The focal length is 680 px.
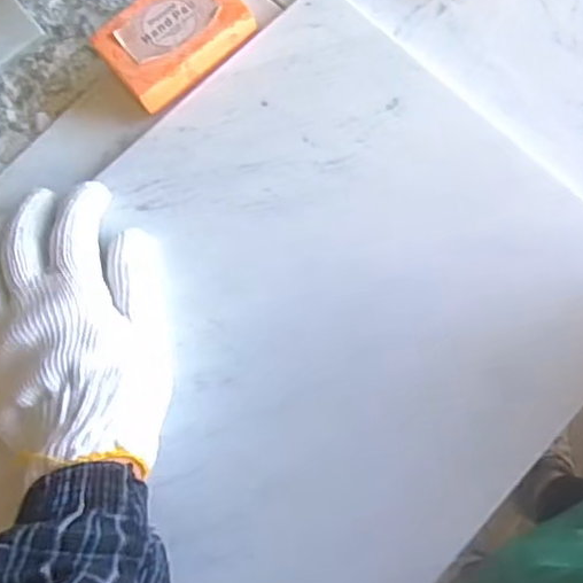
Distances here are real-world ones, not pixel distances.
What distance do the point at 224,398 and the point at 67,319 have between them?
0.313 ft

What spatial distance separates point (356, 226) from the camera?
405mm

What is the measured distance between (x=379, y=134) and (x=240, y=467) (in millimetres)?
211

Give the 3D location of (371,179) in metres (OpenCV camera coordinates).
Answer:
(0.049, -0.069, 0.409)

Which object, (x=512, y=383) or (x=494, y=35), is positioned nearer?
(x=512, y=383)

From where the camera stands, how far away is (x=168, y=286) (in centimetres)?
40.7

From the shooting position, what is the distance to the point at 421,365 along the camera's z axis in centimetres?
39.3

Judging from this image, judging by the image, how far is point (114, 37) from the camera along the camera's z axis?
424 mm

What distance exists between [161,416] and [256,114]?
19.0 centimetres

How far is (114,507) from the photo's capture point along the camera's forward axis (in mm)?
334

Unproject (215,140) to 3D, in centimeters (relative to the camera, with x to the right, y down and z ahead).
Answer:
(-4.8, -9.7, 42.9)

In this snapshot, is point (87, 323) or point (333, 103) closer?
point (87, 323)

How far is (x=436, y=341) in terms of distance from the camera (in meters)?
0.393

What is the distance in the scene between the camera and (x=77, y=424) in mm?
361

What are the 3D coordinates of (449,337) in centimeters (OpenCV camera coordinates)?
(9.2, 2.7, 39.3)

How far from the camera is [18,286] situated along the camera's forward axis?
385 millimetres

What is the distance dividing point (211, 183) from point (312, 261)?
8.2 centimetres

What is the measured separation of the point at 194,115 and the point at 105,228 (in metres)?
0.092

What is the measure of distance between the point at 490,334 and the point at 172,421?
18.5 cm

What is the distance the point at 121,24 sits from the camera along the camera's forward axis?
0.426 m

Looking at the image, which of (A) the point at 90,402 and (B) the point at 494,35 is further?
(B) the point at 494,35
